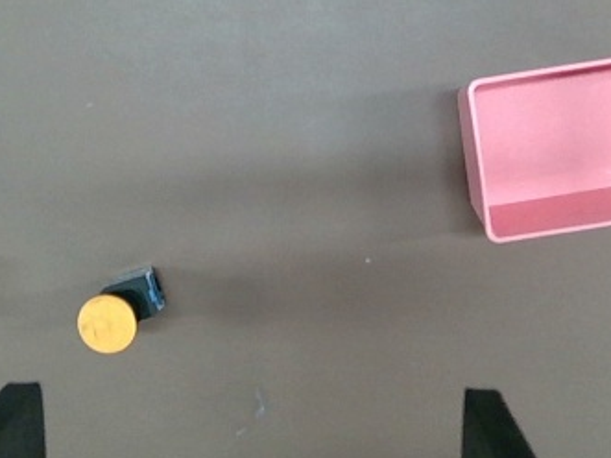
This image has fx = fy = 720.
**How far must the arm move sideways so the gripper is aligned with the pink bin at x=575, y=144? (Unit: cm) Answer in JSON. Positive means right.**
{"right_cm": 21.5}

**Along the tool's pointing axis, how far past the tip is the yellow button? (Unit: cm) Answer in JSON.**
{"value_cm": 29.3}

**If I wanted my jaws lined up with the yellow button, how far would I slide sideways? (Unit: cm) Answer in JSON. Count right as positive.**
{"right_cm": -11.6}

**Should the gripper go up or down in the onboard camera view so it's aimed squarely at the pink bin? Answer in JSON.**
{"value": "up"}

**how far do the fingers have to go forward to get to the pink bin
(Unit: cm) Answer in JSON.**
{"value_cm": 37.3}

